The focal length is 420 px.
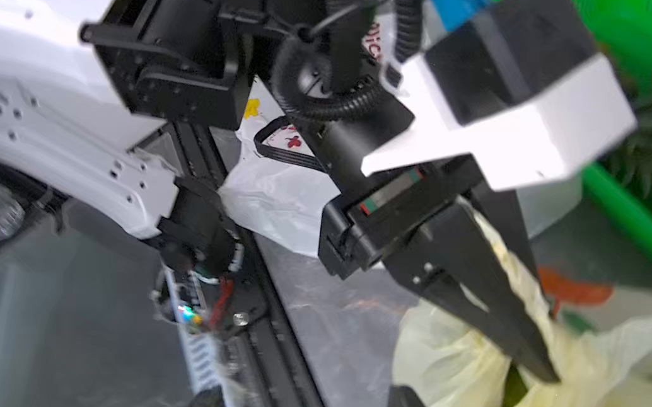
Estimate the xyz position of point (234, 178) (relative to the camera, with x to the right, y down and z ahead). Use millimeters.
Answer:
(-114, -30, 516)

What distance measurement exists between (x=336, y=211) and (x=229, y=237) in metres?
0.395

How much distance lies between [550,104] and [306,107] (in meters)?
0.122

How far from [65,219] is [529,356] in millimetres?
762

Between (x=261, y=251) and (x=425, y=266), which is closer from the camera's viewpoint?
(x=425, y=266)

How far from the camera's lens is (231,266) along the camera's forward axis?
0.541 m

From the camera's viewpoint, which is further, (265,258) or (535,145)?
(265,258)

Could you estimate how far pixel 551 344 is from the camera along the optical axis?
174 millimetres

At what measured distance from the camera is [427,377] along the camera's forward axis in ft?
0.713

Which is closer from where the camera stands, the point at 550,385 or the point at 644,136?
the point at 550,385

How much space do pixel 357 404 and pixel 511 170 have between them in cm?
38.4

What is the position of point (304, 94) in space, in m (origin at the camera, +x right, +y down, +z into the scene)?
(-0.011, -0.050, 0.202)

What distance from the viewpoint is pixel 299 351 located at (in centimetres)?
48.7

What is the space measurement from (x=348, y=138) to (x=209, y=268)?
37.2cm

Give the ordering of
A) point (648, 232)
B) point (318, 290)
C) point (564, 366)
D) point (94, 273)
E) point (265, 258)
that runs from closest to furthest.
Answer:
point (564, 366) < point (648, 232) < point (318, 290) < point (265, 258) < point (94, 273)

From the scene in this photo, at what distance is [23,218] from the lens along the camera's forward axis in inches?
29.89

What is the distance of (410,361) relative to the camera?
228 mm

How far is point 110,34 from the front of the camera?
19.6cm

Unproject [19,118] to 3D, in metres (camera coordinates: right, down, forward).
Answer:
(-0.251, -0.065, 0.329)

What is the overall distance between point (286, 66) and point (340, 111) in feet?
0.115

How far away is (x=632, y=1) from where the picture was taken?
1.701 ft

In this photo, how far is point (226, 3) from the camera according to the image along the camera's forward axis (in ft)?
0.593

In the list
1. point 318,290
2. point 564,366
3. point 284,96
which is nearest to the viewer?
point 564,366
